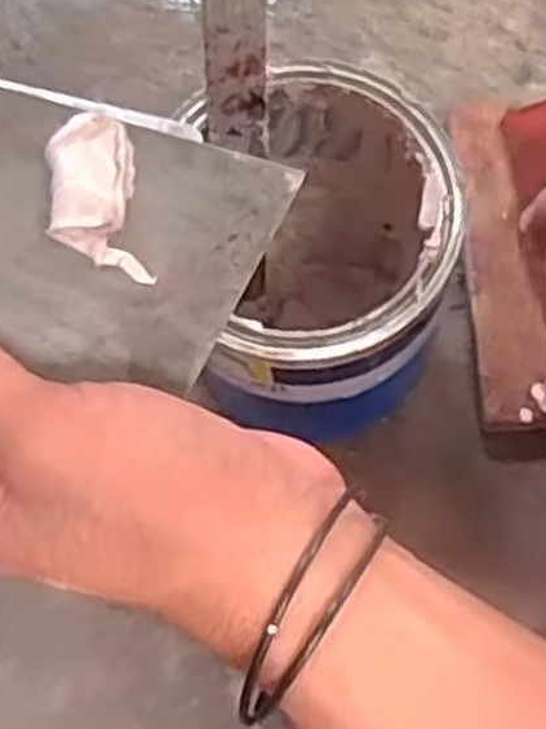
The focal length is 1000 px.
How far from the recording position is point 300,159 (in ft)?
2.086

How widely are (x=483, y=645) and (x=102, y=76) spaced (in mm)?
580

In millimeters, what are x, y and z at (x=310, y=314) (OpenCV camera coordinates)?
(25, -34, 654)

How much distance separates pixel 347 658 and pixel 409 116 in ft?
1.072

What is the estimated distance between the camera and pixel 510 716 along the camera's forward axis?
0.250 metres

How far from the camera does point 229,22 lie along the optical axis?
46.7 centimetres

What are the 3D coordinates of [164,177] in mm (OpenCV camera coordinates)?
(-33, -57, 303)

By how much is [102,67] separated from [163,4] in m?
0.070

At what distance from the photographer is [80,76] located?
0.733 meters

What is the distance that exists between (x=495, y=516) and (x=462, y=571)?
0.136 feet

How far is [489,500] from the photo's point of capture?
65.1cm

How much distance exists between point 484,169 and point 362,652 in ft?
1.593

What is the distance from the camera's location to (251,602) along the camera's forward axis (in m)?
0.254

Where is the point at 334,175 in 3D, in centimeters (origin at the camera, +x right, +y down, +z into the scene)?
(4.0, -12.2, 63.2)

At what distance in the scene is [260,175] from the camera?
0.311 metres

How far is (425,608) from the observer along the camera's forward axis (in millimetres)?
267

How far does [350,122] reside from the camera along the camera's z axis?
1.879ft
